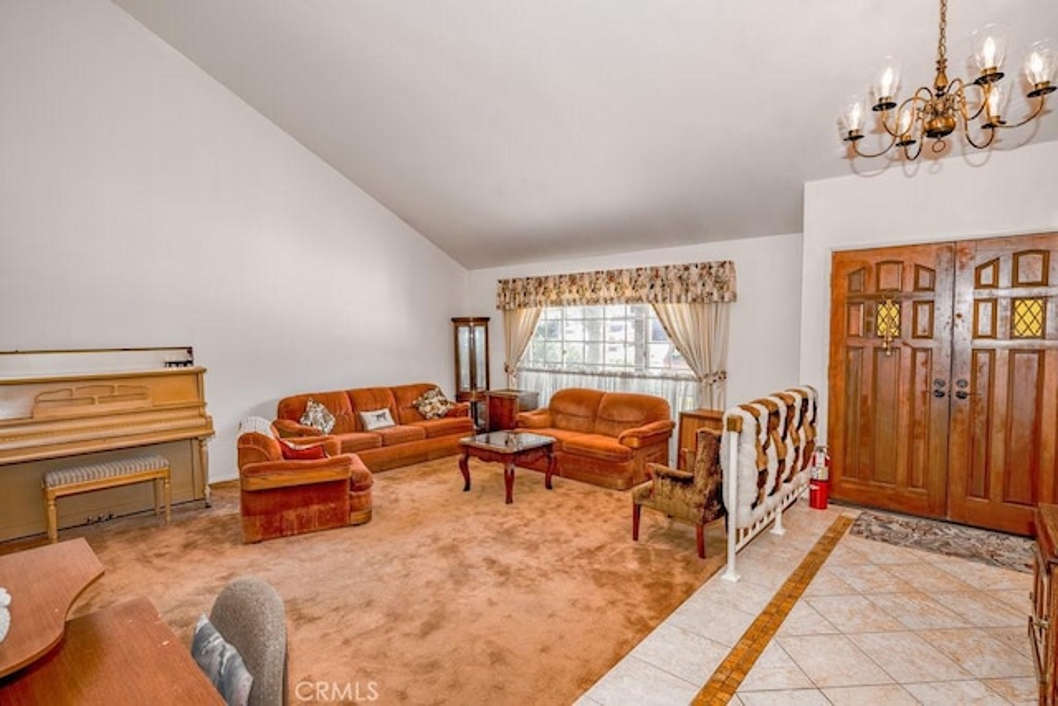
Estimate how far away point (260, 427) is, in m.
4.309
